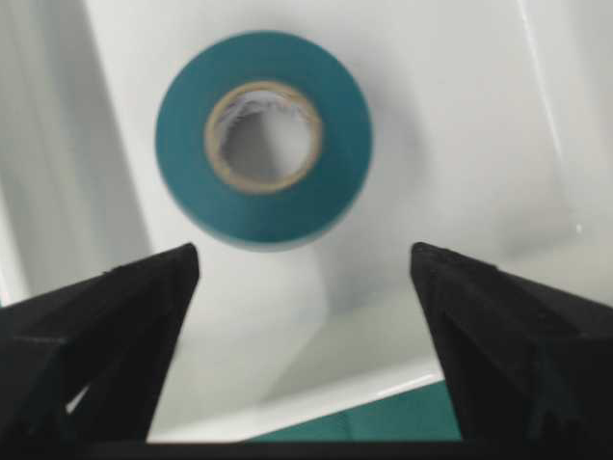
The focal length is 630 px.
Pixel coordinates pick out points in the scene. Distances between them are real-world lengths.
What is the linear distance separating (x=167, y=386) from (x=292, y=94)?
0.108m

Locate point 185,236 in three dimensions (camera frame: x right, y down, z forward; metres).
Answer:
(-0.044, 0.002, 0.228)

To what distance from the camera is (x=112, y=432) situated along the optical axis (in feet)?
0.377

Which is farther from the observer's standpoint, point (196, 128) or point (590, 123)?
point (590, 123)

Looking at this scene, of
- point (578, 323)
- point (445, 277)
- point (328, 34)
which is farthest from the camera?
point (328, 34)

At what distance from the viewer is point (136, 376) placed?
12.4 cm

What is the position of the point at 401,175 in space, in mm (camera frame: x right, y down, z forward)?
(36, -20, 238)

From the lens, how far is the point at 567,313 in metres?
0.097

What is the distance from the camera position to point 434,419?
0.239 m

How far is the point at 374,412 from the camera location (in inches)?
9.32

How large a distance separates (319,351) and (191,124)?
0.090 m

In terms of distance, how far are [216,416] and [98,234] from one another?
0.077 metres

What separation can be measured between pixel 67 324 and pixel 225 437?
4.14 inches

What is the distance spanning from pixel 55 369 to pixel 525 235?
0.199 metres

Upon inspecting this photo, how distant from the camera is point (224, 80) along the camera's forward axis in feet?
0.703

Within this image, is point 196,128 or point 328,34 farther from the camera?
point 328,34

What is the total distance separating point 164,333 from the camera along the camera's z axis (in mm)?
133

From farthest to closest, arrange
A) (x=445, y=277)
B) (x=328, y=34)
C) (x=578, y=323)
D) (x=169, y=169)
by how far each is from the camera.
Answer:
(x=328, y=34) > (x=169, y=169) > (x=445, y=277) > (x=578, y=323)

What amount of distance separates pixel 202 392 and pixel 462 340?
0.363ft

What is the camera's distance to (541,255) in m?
0.242

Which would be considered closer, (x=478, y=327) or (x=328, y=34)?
(x=478, y=327)

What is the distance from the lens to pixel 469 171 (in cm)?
24.0

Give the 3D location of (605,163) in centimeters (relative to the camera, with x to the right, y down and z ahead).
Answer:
(11.2, -2.5, 23.5)
